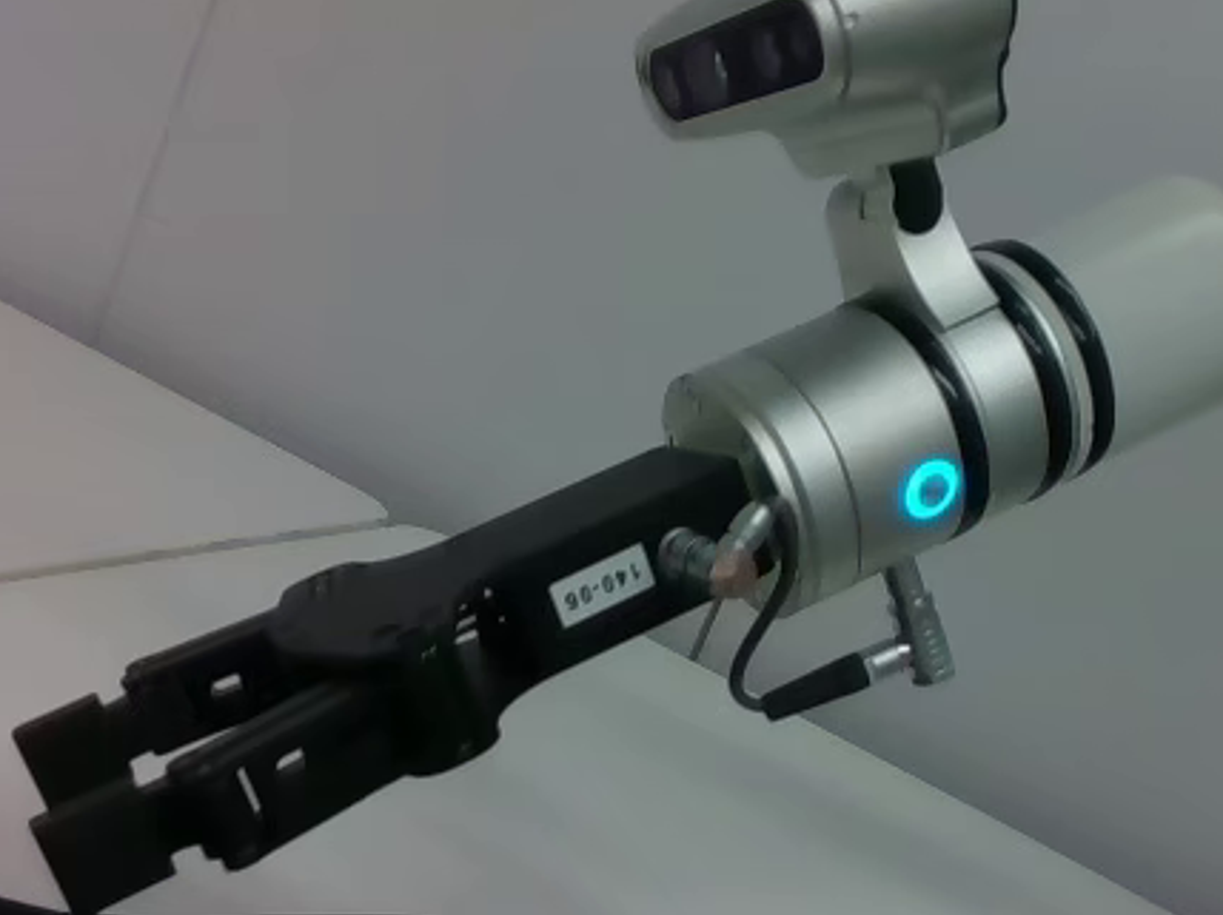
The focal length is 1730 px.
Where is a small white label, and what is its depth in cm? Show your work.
Pixel: (617, 577)
Edge pixels: (557, 607), (647, 565)
Span in pixels = √((647 − 557)² + (607 − 565)²) = 99 px
True span ≈ 2.3 cm
Distance from the camera = focal length × true span / span in pixels = 1730 × 2.3 / 99 = 40.2 cm
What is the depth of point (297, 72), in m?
0.936
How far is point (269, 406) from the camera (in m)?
0.961
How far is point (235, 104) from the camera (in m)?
0.947
